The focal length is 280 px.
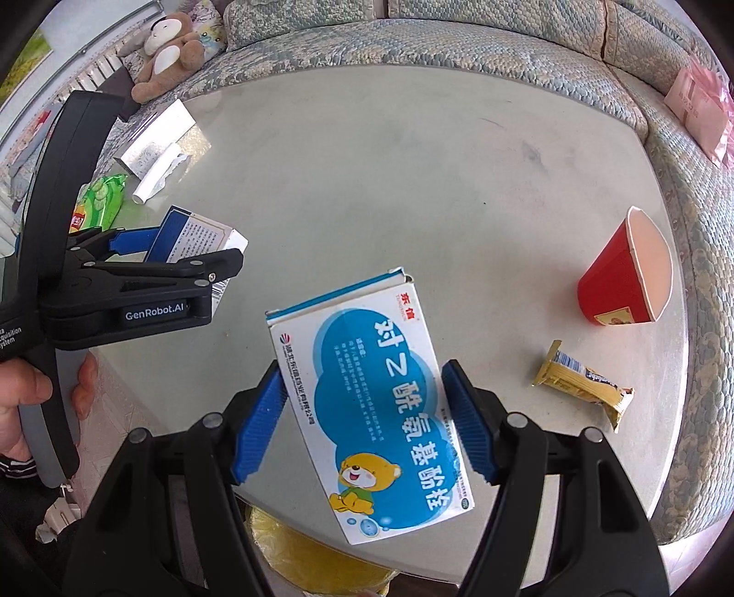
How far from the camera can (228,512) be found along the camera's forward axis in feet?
0.136

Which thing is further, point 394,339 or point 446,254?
point 446,254

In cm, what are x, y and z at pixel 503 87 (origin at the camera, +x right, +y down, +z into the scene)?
(22.9, -34.9, 33.7)

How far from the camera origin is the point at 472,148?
0.285 m

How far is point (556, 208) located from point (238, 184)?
38.6 cm

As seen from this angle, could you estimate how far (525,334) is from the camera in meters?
0.201

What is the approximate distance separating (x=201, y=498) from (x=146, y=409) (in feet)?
1.010

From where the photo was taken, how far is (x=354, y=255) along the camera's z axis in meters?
0.255

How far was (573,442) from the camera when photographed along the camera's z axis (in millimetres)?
62

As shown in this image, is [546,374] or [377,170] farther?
[377,170]

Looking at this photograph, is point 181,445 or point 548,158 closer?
point 181,445

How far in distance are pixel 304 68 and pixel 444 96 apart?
60.0 cm

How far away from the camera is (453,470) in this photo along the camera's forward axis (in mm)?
90

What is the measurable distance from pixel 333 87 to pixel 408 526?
1.844 feet

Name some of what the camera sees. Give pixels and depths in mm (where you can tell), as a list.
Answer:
- yellow snack wrapper (583, 379): 153 mm
- light blue bear box (372, 409): 98 mm
- red paper cup (624, 280)

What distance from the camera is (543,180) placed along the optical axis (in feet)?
0.831

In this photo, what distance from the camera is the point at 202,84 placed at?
2.609ft

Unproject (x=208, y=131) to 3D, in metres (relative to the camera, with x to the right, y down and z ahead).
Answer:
(-0.320, -0.330, 0.433)
